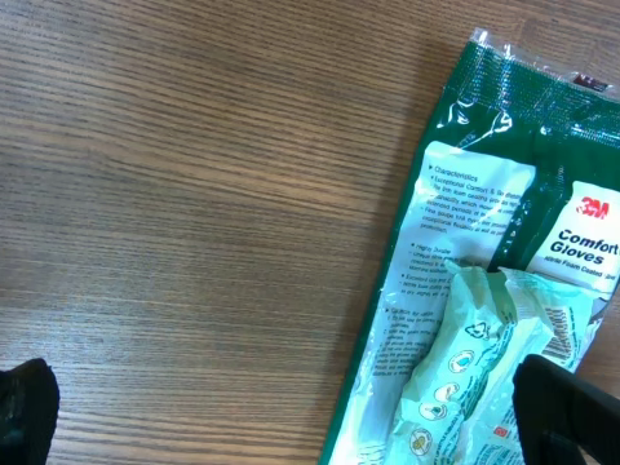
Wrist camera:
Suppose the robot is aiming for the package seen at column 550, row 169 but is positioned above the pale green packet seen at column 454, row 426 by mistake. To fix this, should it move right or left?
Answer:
right
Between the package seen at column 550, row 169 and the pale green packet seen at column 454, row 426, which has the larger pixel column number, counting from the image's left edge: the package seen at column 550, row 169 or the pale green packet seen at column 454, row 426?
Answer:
the package
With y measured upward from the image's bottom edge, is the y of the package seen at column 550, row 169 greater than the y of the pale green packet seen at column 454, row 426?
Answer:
yes
